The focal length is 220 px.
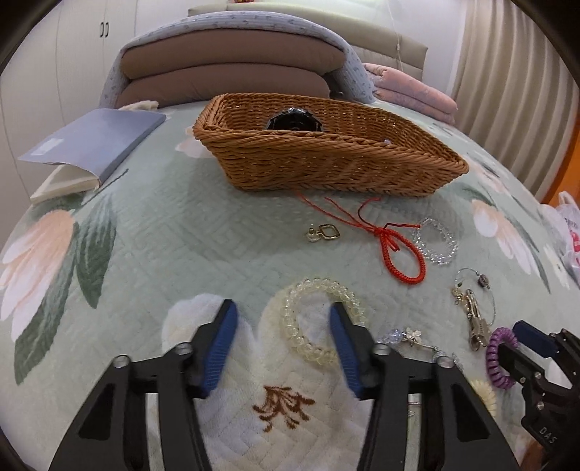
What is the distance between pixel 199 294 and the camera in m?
0.125

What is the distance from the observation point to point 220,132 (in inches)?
5.15

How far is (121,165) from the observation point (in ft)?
0.752

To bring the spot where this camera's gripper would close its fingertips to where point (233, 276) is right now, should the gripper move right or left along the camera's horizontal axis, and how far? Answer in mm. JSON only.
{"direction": "left", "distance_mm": 32}

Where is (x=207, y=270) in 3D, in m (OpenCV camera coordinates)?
(-0.050, 0.015, 0.137)

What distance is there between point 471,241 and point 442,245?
0.207ft

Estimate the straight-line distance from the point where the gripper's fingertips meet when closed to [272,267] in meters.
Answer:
0.027

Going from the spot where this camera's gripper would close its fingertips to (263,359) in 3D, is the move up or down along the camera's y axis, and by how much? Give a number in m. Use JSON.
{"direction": "down", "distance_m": 0.023}

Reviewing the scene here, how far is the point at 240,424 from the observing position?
0.262ft

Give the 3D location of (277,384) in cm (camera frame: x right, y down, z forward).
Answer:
(-0.4, 6.8, 9.6)

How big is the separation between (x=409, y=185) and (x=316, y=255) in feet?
0.458

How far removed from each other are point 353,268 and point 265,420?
11.1cm

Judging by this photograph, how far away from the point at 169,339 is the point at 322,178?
169 mm

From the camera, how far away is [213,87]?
454mm

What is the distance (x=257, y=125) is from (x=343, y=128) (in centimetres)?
12.8

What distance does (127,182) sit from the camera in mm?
200

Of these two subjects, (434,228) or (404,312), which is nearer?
(404,312)

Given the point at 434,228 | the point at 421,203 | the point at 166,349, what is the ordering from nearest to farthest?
the point at 166,349 → the point at 434,228 → the point at 421,203

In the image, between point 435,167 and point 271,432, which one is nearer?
point 271,432

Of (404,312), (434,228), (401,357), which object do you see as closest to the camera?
(401,357)

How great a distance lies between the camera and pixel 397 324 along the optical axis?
124mm

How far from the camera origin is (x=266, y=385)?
9.6 cm

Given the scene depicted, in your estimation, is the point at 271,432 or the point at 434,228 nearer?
the point at 271,432

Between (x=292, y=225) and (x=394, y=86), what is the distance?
1.291 m

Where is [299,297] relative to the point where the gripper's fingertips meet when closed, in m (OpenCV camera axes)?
(0.009, -0.005, 0.001)

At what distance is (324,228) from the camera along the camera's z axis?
17.2 cm

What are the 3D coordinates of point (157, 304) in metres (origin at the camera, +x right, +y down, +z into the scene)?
(-0.077, 0.034, 0.117)
